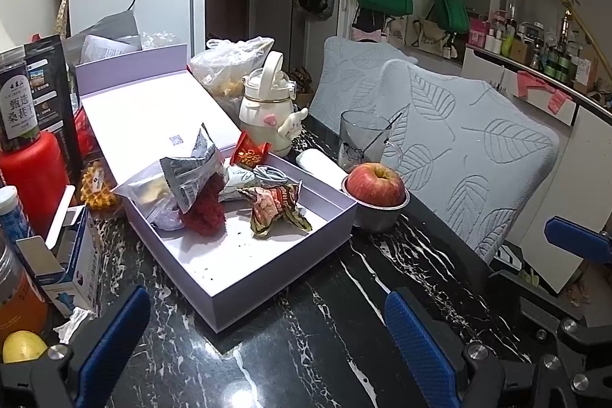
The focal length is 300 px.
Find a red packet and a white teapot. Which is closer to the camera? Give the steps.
Red packet: pixel (247, 155), depth: about 43.5 cm
White teapot: pixel (267, 115), depth: about 49.1 cm
Depths: 43.5 < 49.1
Closer to the camera: red packet
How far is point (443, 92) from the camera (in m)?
0.542
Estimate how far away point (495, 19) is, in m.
1.218
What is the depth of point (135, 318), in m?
0.096
